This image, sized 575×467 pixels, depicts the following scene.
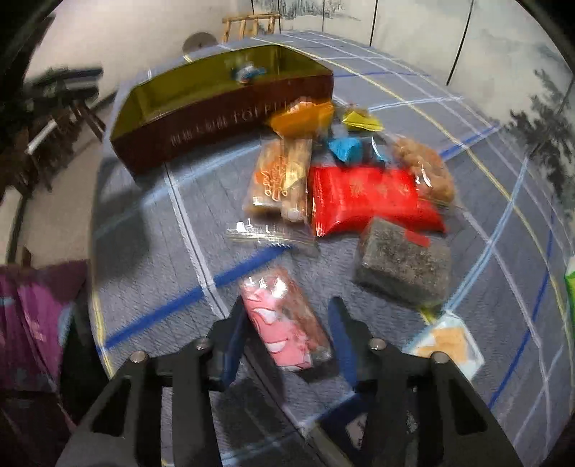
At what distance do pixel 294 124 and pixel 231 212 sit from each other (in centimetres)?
9.1

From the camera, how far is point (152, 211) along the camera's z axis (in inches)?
6.37

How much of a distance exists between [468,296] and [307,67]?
30.0cm

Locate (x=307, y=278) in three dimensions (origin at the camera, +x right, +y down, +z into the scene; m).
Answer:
(0.012, 0.021, 0.136)

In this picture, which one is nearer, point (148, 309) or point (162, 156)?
point (148, 309)

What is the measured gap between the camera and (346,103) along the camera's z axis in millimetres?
232

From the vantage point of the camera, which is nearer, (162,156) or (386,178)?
(386,178)

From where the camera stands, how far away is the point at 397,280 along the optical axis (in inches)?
4.49

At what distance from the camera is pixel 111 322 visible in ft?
0.39

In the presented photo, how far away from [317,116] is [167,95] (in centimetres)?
26.2

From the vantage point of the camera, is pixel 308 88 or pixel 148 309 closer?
pixel 148 309

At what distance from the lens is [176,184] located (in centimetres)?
17.4

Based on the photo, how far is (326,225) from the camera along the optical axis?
0.15 m

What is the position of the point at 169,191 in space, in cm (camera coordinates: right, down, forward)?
(-10.5, -4.6, 17.1)

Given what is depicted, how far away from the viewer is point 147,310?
0.13 meters

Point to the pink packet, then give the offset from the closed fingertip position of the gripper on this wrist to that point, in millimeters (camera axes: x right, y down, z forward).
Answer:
(284, 320), offset (-3, -2, -33)

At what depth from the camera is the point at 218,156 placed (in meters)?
0.19
